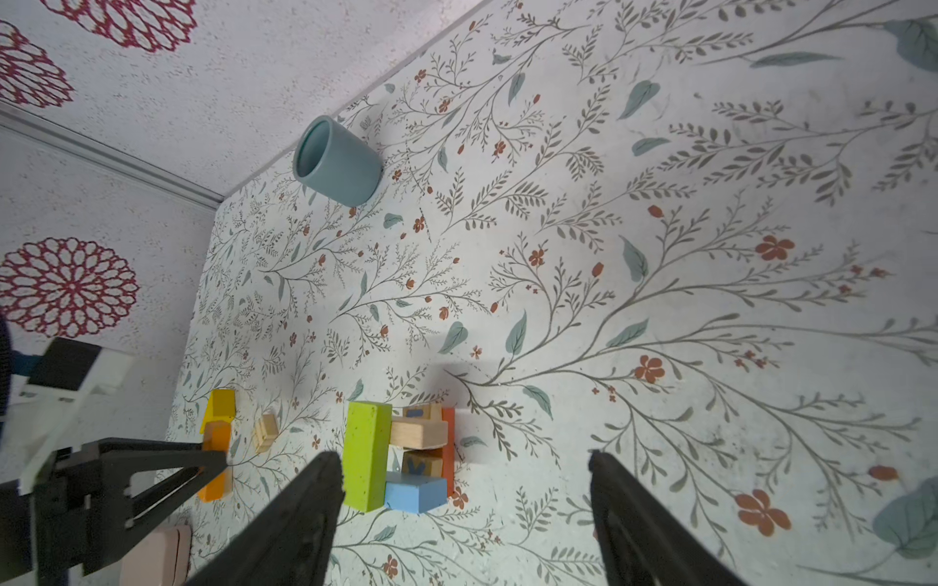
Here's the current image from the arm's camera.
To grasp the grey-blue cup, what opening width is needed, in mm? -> 73mm
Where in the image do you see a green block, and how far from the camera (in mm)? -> (366, 450), 213mm
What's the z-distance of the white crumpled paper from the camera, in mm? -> no white crumpled paper in this image
